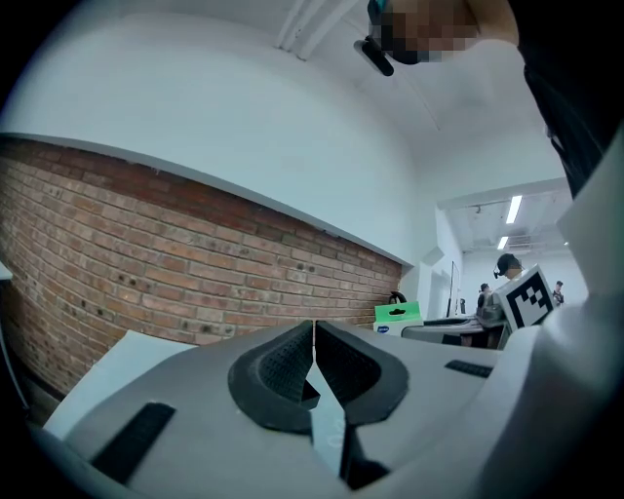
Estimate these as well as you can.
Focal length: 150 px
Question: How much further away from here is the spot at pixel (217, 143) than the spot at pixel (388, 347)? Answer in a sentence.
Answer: Depth difference is 14.5 inches.

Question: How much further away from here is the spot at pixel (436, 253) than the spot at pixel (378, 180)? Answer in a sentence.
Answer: Depth difference is 10.3 inches.

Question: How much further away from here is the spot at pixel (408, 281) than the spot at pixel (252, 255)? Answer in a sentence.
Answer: Depth difference is 26.8 inches.

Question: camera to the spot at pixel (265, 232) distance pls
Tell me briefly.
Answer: Estimated at 26.3 inches.

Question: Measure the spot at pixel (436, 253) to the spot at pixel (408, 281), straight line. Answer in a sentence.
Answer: It comes to 16.9 inches.

